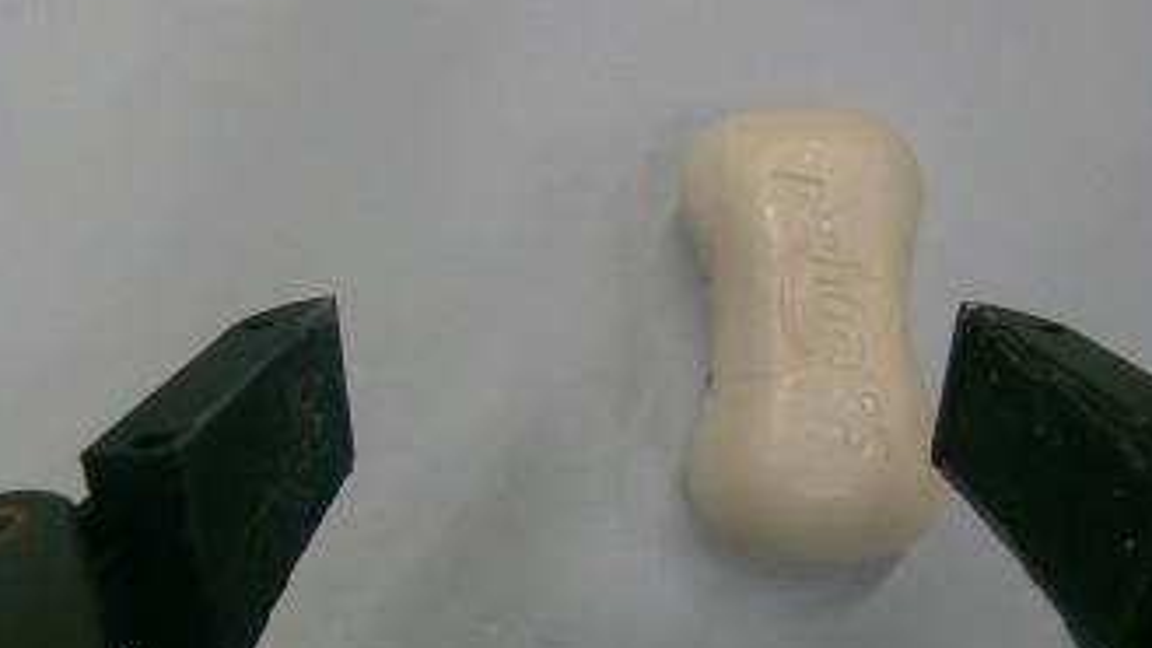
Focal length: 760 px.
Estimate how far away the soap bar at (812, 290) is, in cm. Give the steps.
Physical span ≈ 9.1 cm
Edge pixels: (808, 109), (819, 560)
Apparent span = √((819 - 808)² + (560 - 109)²) = 451 px
Distance = focal length × physical span / apparent span = 760 × 9.1 / 451 = 15.3 cm
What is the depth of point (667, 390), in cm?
17.3
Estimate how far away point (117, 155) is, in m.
0.180
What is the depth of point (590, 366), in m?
0.174
